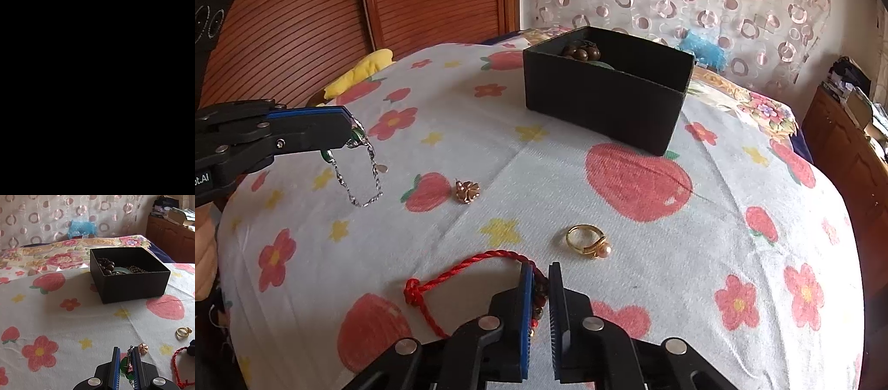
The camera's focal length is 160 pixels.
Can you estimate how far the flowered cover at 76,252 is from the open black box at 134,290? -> 101.5 centimeters
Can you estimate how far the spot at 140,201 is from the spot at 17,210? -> 166.0 centimeters
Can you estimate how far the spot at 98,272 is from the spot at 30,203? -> 194.6 centimeters
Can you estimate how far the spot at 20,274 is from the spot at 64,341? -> 87.2 centimeters
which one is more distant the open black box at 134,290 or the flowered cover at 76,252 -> the flowered cover
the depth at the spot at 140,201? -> 189.4 centimeters
